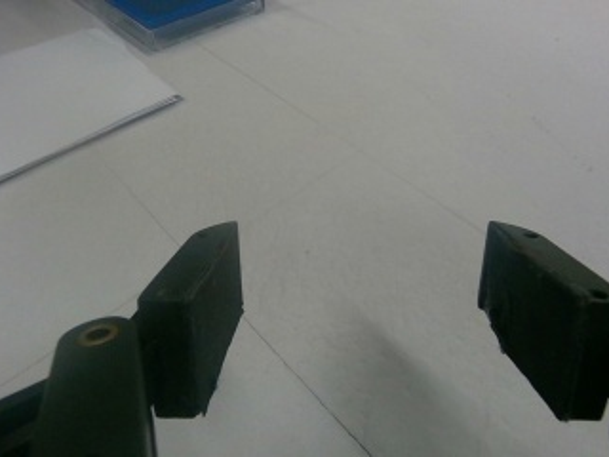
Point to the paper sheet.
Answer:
[16, 105]

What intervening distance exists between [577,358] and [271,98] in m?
0.19

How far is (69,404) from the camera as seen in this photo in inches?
2.18

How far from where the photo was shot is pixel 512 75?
23.8cm

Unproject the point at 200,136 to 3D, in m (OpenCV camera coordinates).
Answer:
(-0.050, -0.045, 0.203)

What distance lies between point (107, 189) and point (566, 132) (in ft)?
0.73

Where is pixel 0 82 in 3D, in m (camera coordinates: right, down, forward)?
(-0.163, -0.078, 0.229)

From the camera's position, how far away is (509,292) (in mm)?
85

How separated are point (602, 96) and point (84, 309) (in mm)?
278

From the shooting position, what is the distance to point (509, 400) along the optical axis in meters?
0.12

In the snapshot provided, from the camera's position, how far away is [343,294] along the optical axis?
14.8cm

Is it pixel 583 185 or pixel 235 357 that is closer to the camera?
pixel 235 357

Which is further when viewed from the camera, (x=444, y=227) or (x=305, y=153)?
(x=305, y=153)

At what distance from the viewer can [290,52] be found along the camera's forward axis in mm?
252

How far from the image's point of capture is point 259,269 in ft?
0.51

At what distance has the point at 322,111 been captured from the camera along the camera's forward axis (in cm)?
21.5

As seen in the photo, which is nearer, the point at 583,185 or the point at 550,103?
the point at 583,185

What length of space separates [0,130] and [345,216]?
170mm
